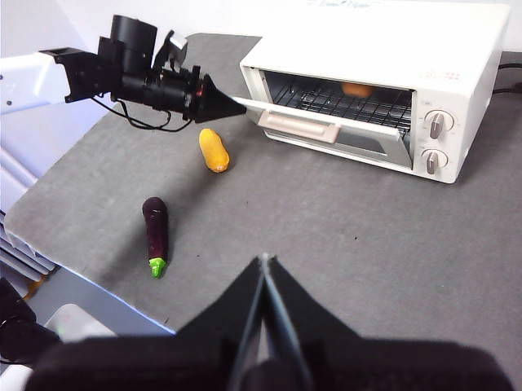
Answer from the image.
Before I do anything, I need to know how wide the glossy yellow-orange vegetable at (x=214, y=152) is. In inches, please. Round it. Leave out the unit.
2

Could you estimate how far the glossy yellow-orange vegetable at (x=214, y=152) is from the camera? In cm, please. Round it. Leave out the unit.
75

